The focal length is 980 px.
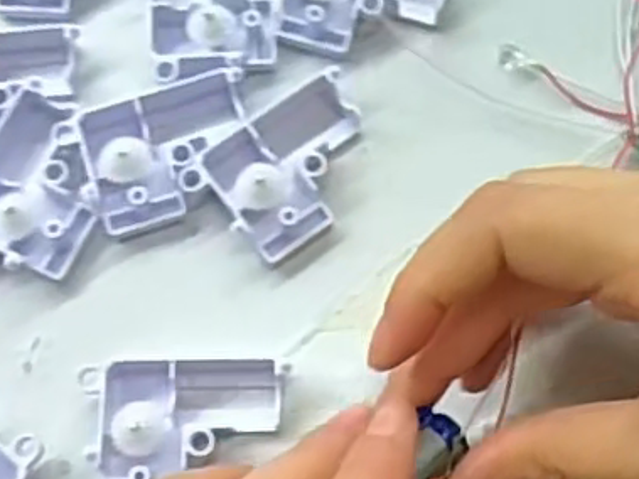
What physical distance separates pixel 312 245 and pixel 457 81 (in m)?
0.065

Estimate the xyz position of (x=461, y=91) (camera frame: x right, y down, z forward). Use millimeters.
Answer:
(41, -43, 284)

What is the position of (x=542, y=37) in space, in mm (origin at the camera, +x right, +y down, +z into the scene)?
(65, -59, 286)

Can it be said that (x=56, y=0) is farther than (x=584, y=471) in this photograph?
Yes

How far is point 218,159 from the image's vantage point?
0.886 feet

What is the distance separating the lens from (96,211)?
0.271m

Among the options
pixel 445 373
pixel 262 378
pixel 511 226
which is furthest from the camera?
pixel 262 378

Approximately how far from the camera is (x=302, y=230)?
0.878 ft

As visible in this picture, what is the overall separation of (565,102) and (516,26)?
0.029 metres

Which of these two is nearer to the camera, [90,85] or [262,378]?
[262,378]

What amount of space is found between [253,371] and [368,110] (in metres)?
0.084

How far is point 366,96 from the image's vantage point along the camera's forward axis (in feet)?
0.937

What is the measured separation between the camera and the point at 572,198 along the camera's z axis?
0.194m

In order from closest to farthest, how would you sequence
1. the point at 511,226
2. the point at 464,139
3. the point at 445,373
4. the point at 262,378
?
the point at 511,226 → the point at 445,373 → the point at 262,378 → the point at 464,139

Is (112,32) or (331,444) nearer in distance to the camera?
(331,444)

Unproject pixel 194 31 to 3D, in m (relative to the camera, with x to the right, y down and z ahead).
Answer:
(-0.035, -0.059, 0.279)

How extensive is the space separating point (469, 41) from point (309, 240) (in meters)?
0.078

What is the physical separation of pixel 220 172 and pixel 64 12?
0.073 metres

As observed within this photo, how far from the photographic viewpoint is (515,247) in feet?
0.636

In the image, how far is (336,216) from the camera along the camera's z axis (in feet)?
0.896

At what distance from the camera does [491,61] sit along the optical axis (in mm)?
286

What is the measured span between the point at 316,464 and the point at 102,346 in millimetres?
86

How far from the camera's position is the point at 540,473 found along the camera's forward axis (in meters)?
0.211
